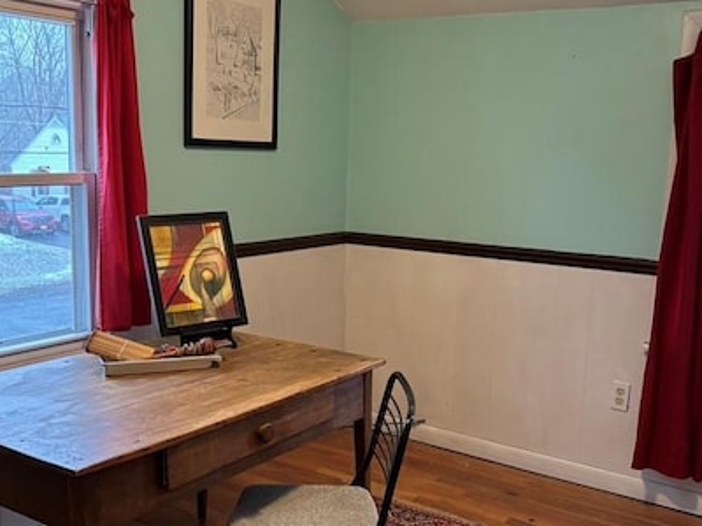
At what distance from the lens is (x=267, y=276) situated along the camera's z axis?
3571 mm

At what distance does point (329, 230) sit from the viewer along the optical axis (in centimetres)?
392

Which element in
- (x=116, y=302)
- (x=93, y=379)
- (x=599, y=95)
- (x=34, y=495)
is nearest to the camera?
(x=34, y=495)

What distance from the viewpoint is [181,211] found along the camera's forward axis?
124 inches

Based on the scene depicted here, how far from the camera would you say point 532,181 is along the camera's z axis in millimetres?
3457

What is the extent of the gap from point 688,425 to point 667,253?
0.65m

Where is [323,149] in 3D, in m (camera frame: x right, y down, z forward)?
(-0.12, -0.51, 3.82)

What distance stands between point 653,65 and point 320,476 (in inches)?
81.9

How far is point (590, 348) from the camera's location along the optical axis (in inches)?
132

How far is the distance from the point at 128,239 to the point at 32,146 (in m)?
0.41

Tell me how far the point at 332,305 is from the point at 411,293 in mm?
400

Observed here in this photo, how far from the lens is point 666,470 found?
310cm

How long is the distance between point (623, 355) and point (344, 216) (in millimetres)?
1455

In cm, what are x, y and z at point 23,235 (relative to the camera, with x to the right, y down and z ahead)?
(-105, -9, 269)

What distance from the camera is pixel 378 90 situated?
12.6ft

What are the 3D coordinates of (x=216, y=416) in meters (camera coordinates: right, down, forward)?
(-0.32, 0.37, 1.99)

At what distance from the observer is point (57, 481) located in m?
1.75

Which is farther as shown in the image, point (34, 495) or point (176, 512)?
point (176, 512)

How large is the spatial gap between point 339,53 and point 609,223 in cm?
146

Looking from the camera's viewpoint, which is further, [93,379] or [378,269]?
[378,269]

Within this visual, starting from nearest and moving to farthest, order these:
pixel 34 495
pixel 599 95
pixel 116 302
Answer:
pixel 34 495
pixel 116 302
pixel 599 95

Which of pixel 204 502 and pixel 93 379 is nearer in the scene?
pixel 93 379

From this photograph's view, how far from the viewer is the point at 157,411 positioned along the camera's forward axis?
2026 mm
